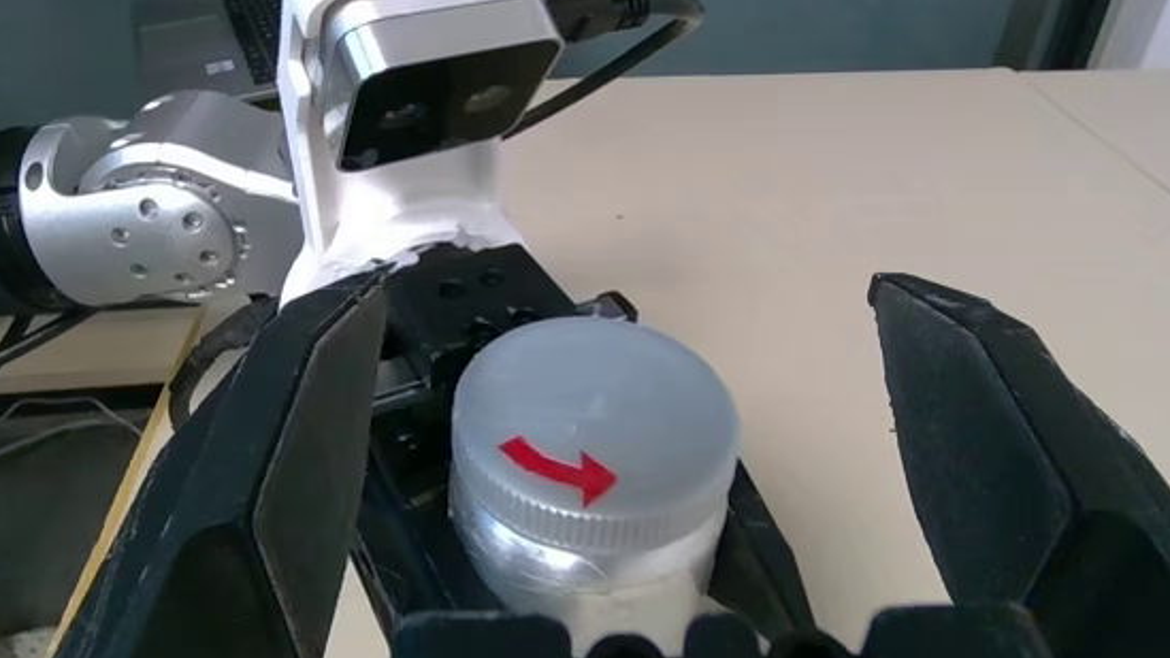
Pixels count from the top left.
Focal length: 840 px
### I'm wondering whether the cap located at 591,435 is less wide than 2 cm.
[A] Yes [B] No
B

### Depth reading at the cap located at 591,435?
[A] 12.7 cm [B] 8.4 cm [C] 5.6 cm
A

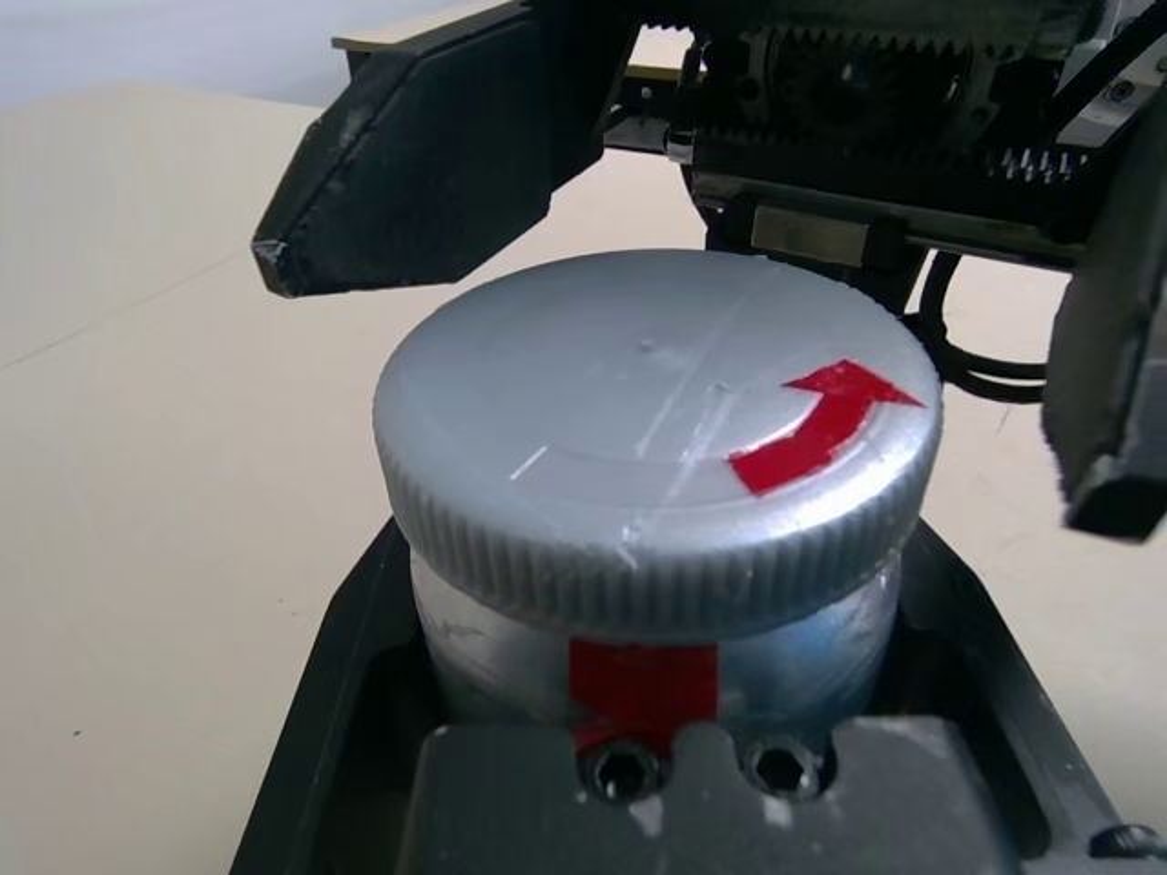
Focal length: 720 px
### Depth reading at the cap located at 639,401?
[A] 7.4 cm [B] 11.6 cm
A

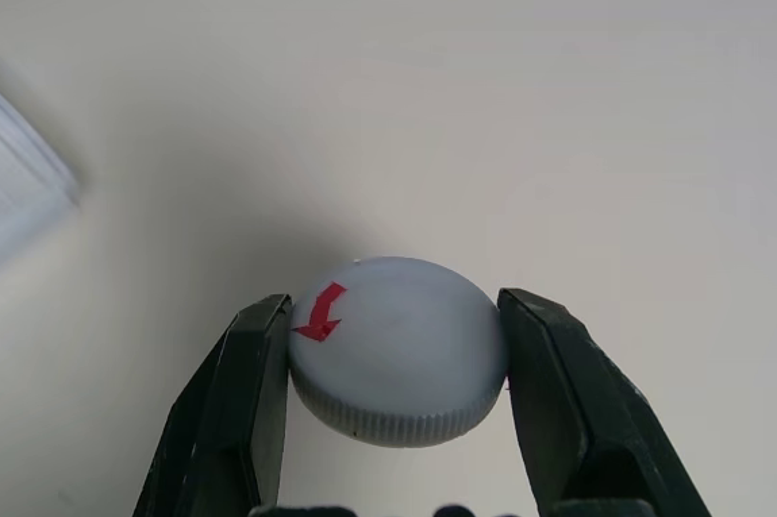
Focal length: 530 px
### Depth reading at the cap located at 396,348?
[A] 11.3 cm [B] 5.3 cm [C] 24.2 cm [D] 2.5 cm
A

